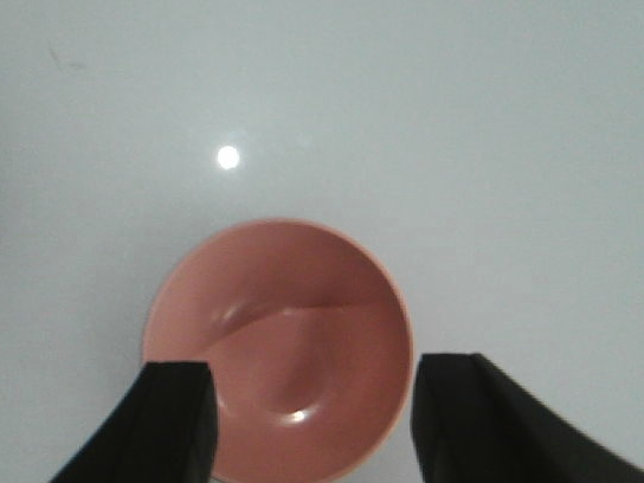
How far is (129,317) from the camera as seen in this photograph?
1.160 ft

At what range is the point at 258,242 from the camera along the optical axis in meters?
0.328

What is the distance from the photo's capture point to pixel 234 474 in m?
0.269

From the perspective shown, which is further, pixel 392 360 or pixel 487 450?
pixel 392 360

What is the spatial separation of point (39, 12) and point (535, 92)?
374 millimetres

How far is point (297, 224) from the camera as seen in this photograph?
0.319m

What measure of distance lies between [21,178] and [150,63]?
0.123 m

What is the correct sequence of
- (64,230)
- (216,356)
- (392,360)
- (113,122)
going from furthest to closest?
(113,122)
(64,230)
(216,356)
(392,360)

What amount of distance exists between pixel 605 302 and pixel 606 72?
17.2cm

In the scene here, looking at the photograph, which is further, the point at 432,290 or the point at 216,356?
the point at 432,290

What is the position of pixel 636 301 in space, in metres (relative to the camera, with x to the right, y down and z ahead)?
(0.189, 0.036, 0.361)

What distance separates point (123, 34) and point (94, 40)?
0.022 meters

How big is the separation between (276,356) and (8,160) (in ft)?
0.766

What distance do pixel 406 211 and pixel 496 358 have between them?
0.106 m

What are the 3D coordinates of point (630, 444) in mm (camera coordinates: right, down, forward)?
(170, 112, 330)

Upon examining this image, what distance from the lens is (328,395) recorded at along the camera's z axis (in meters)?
0.322

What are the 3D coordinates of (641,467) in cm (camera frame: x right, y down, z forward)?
(17.3, 12.3, 32.6)

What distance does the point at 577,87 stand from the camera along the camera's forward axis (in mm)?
420

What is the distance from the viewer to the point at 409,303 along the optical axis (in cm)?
35.8

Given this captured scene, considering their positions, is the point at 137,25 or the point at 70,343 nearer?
the point at 70,343

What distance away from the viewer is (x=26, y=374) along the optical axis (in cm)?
34.0

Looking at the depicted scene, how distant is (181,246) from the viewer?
1.221 ft

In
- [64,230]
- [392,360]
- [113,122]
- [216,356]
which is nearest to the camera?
[392,360]
